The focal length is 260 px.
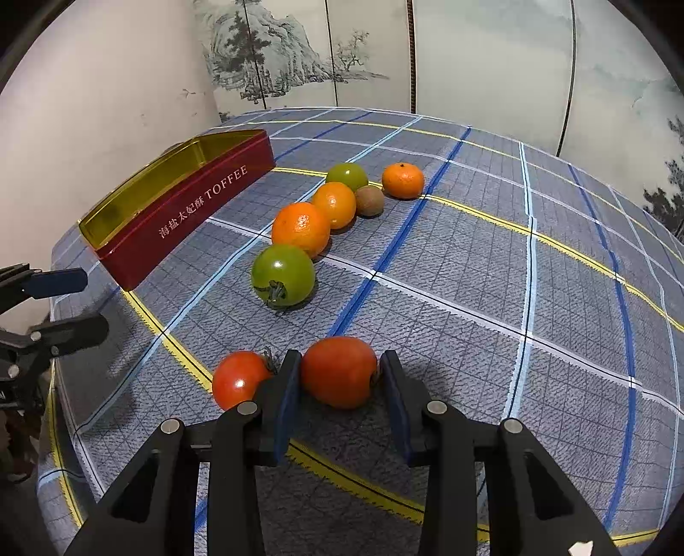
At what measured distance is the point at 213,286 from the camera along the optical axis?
0.574 ft

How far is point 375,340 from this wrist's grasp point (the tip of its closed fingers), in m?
0.022

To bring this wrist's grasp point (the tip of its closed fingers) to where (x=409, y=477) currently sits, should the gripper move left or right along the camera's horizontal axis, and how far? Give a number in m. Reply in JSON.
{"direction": "right", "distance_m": 0.030}

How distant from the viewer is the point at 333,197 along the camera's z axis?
17.9 cm

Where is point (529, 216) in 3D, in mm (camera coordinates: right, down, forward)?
(185, -72, 198)

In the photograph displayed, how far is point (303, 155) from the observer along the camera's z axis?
31.3cm

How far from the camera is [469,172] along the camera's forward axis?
255 millimetres

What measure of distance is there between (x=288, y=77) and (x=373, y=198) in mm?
1332

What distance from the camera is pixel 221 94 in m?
1.262

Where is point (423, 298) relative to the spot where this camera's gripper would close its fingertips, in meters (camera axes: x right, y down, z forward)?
(0.049, -0.032, 0.022)

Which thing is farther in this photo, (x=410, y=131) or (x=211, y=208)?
(x=410, y=131)

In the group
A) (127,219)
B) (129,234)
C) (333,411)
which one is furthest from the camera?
(127,219)

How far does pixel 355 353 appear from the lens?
0.101 meters

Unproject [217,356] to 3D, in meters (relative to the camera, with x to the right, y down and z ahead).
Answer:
(-0.071, 0.038, 0.138)

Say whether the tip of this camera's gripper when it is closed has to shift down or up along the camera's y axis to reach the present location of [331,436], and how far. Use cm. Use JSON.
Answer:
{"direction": "down", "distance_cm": 3.0}

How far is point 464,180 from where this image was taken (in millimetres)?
242

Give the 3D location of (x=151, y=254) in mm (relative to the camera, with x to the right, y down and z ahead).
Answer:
(-169, -33, 192)

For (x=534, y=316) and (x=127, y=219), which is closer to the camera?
(x=534, y=316)

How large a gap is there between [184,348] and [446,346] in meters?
0.155

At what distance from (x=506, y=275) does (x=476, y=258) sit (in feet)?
0.084

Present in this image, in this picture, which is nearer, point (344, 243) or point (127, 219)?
point (344, 243)

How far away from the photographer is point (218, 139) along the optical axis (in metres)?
0.311

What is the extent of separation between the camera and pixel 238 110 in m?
1.314

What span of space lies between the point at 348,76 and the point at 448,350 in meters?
1.169

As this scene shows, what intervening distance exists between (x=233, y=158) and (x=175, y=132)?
66.99 inches

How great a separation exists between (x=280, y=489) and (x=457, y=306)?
13.7 cm

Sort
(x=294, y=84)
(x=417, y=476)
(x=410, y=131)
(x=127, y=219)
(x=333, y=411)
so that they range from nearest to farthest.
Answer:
(x=417, y=476) < (x=333, y=411) < (x=127, y=219) < (x=410, y=131) < (x=294, y=84)
